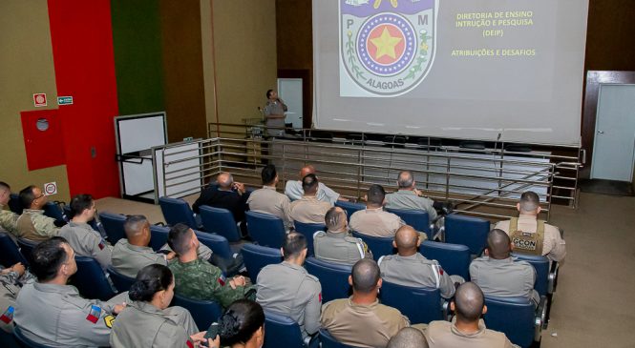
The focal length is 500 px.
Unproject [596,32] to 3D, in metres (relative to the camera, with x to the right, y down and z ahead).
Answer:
(5.03, -2.55, 9.02)

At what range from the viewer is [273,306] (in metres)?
3.02

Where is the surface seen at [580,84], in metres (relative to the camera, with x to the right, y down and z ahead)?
(3.42, -1.17, 6.52)

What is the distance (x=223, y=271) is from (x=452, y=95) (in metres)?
4.94

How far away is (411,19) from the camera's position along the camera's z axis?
7484mm

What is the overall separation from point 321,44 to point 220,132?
9.24ft

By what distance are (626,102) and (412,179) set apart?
612 cm

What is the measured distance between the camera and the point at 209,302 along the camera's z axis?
9.64ft

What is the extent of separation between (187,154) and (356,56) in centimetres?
316

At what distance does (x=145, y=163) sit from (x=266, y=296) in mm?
6386

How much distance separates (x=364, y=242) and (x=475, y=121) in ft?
13.6

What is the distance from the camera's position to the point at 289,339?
8.79ft

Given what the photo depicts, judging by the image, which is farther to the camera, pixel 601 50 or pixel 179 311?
pixel 601 50

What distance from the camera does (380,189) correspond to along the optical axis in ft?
14.3

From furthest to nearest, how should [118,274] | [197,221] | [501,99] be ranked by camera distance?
[501,99]
[197,221]
[118,274]

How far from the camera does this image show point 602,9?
8945 mm

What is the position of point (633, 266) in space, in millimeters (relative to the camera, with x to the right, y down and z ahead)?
(3381, 991, 5348)

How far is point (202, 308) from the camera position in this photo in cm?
297

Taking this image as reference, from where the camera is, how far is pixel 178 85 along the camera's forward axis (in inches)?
391

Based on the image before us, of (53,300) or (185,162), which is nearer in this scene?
(53,300)

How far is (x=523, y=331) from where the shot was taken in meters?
3.10

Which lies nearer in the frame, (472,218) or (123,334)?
(123,334)

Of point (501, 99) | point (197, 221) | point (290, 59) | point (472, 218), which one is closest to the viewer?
point (472, 218)
